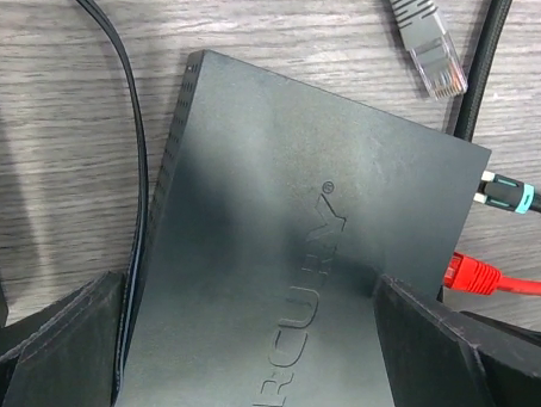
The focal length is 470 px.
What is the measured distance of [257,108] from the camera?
12.8 centimetres

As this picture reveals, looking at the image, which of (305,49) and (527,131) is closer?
(305,49)

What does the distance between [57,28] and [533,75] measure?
168mm

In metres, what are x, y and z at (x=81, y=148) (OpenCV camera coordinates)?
(-0.056, -0.016, 0.138)

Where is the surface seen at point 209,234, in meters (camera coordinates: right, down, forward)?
(-0.017, 0.009, 0.132)

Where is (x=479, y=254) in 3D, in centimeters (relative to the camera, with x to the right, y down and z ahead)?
(8.8, 2.2, 19.6)

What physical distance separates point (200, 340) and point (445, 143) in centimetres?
9.7

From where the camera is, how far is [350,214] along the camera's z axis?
0.144 meters

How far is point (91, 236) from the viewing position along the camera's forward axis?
0.145 meters

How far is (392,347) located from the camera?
129mm

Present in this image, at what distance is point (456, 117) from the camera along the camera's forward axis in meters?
0.176

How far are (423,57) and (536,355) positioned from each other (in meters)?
0.106

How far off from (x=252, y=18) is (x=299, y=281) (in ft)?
0.267

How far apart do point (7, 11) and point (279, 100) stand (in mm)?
76

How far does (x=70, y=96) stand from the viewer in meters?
0.134

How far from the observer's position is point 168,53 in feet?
0.459

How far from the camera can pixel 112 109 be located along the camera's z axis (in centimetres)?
13.8

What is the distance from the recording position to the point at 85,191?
141 millimetres

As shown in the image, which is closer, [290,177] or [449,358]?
[449,358]

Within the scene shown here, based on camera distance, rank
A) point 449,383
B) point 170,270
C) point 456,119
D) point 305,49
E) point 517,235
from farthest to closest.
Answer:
point 517,235, point 456,119, point 305,49, point 170,270, point 449,383

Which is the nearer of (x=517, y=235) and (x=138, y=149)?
(x=138, y=149)

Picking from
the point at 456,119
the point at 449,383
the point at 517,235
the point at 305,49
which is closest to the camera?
the point at 449,383
